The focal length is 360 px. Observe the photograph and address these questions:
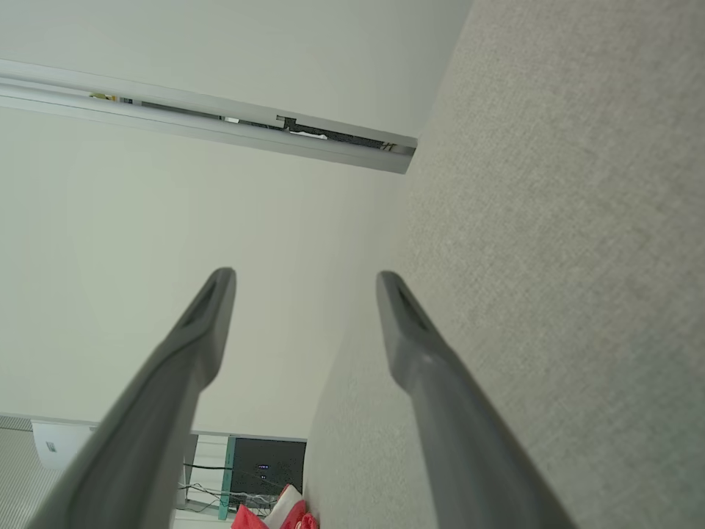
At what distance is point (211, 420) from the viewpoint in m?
1.138

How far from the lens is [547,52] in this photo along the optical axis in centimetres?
19.5

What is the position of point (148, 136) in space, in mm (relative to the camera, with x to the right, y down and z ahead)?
(-367, -232, 607)

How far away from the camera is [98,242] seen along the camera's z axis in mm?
715

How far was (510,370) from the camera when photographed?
0.188 meters

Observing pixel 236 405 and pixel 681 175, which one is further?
pixel 236 405

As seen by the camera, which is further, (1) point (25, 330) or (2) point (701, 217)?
(1) point (25, 330)

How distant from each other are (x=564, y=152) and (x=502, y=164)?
45 millimetres

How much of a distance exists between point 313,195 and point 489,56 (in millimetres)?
492

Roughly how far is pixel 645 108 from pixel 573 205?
0.142ft

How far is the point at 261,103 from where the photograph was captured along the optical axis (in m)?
0.605

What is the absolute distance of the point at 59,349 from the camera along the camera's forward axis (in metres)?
0.877

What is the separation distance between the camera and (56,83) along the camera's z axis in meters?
0.536

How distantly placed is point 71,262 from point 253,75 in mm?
581

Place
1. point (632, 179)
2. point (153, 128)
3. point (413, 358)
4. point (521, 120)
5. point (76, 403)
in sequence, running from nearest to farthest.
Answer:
1. point (413, 358)
2. point (632, 179)
3. point (521, 120)
4. point (153, 128)
5. point (76, 403)

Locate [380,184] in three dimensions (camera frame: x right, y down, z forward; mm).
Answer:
(53, -157, 716)

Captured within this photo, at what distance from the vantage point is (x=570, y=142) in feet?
0.564
